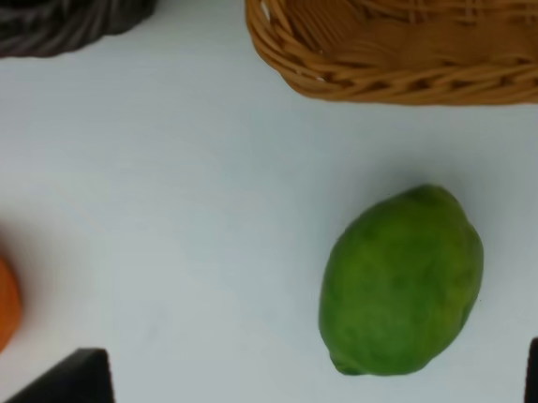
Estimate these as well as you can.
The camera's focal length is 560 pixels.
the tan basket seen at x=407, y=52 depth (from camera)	233 millimeters
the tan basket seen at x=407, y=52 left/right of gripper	right
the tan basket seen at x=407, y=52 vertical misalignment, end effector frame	up 52 millimeters
